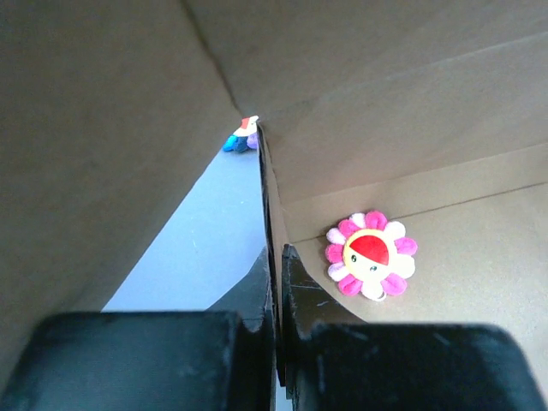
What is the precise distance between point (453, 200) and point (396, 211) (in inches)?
1.71

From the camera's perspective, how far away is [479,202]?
25.4 cm

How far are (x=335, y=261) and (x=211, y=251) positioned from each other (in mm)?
108

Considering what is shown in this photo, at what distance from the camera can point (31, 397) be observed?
0.03 meters

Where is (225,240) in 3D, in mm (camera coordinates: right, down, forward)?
(-47, 30, 296)

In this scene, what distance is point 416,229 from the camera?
26.1cm

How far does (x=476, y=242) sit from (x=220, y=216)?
0.21 meters

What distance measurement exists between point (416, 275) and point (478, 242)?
0.178 ft

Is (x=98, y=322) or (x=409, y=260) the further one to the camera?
(x=409, y=260)

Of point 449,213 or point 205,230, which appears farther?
point 205,230

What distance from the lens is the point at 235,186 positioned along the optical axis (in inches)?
12.70

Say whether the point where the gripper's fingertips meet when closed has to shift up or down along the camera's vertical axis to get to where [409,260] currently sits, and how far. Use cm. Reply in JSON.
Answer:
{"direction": "down", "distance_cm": 2.1}

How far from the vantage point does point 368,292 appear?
0.24 metres

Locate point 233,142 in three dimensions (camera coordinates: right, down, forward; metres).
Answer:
(-0.045, -0.064, 0.338)

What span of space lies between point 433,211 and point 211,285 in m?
0.19

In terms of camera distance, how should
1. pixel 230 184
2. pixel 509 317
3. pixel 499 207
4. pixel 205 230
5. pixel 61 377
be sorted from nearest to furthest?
pixel 61 377, pixel 509 317, pixel 499 207, pixel 205 230, pixel 230 184

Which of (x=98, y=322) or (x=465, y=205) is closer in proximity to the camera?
(x=98, y=322)

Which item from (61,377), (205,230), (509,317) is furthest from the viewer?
(205,230)

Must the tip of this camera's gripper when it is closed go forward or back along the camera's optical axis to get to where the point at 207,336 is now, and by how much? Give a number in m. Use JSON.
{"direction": "back", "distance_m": 0.117}

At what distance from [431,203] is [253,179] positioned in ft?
0.52

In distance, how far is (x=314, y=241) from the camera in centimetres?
26.5

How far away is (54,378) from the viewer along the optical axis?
0.099ft

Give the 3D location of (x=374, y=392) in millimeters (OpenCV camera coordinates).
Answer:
(8, 16, 29)

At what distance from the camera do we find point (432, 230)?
0.26 m

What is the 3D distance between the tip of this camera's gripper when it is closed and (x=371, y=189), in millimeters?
121

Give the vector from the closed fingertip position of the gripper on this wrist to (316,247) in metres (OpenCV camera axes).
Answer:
(0.029, 0.013, 0.115)

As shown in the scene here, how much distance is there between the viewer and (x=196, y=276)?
11.12 inches
